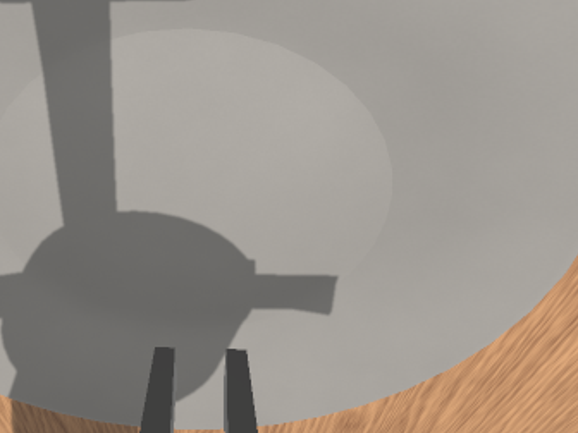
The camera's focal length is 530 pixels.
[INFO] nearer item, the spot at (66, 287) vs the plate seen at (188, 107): The plate seen at (188, 107).
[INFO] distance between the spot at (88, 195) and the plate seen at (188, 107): 0.04 meters.
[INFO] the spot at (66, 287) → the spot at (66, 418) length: 0.11 meters.
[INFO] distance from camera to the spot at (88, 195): 0.14 meters.
